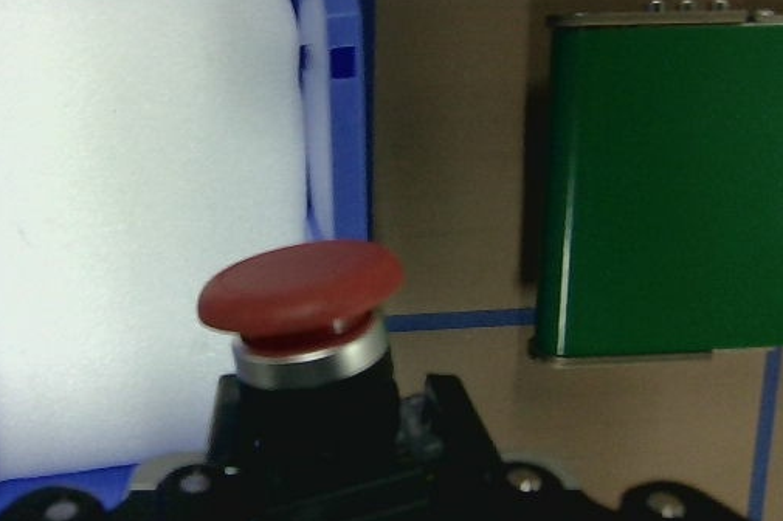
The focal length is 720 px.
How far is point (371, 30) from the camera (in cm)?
36.8
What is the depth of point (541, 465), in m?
0.115
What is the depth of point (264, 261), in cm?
16.8
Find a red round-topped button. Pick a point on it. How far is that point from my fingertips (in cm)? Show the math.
Where the fingertips would meet: at (349, 415), depth ≈ 16.0 cm
Red round-topped button: at (309, 293), depth ≈ 14.7 cm
Forward = object depth − fingertip depth = 14.7 − 16.0 = -1.3 cm
Right of the fingertips ≈ -0.9 cm
Down from the fingertips ≈ -3.0 cm
Straight-line distance = √(forward² + right² + down²) = √((-1.3)² + (-0.9)² + (-3.0)²) = 3.4 cm
